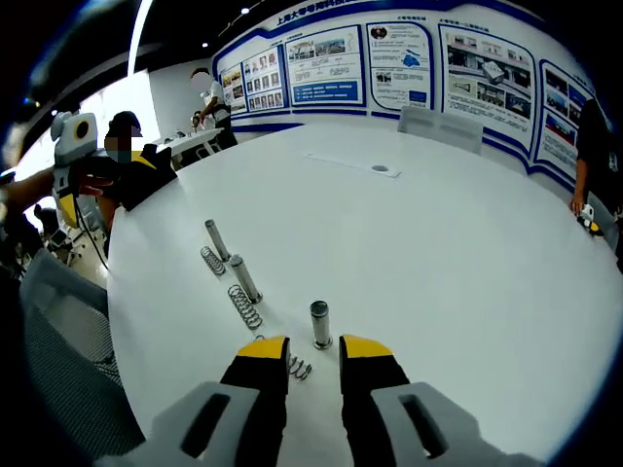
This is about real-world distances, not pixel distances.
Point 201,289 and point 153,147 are 110.4 centimetres apart.
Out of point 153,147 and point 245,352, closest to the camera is point 245,352.
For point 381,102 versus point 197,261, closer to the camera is point 197,261.
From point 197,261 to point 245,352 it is 20.9 centimetres.
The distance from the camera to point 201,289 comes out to 21.0 centimetres.
